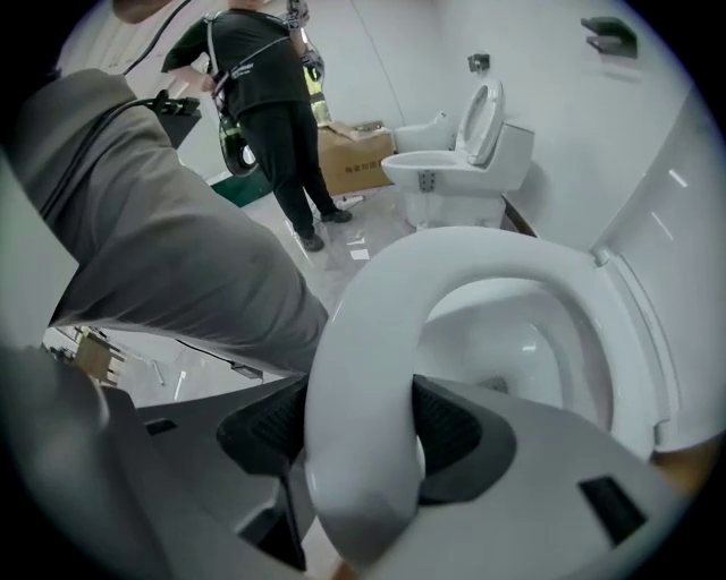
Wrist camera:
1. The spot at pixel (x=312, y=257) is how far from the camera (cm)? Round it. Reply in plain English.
The distance from the camera to the spot at pixel (x=312, y=257) is 104 cm.
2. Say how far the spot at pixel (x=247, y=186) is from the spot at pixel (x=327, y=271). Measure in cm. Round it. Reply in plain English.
The distance of the spot at pixel (x=247, y=186) from the spot at pixel (x=327, y=271) is about 231 cm.
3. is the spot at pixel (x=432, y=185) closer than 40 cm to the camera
Nope.
